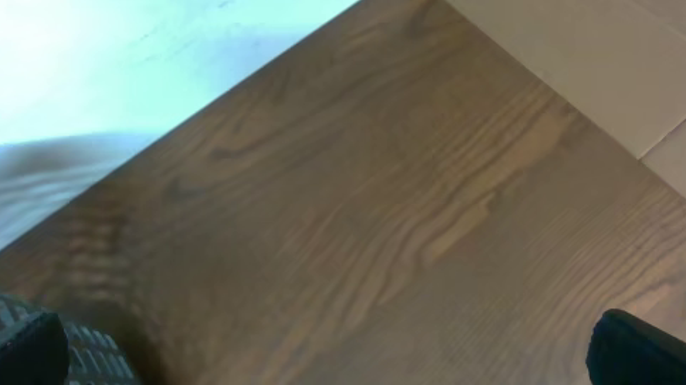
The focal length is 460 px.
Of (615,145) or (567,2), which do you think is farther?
(615,145)

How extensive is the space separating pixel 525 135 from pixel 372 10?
28.2 centimetres

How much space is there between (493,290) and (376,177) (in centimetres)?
18.8

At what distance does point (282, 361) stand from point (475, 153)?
33.3 cm

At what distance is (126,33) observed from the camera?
46.6cm

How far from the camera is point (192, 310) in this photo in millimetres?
534

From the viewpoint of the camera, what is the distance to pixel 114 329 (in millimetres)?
535

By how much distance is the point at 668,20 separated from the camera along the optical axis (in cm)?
39.9

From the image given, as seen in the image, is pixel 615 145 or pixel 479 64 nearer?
pixel 615 145

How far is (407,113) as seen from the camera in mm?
597

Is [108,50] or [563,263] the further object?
[563,263]

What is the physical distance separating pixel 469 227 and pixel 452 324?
11.3 centimetres

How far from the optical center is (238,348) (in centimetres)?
51.3

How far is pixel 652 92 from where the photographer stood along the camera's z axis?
0.46 m

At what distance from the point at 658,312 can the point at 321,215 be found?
0.38 m

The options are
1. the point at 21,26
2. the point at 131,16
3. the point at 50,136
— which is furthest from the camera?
the point at 50,136

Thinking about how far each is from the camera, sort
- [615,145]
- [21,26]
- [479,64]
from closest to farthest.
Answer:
[21,26], [615,145], [479,64]

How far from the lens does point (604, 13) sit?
0.45 meters

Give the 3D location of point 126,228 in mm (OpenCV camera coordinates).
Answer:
(-274, 46, 579)

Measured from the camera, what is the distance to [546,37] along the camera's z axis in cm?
53.6

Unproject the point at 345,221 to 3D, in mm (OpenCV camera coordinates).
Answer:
(3, 35, 553)

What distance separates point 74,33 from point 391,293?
417 millimetres

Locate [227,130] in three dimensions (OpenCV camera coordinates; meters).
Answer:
(-0.155, -0.083, 0.615)
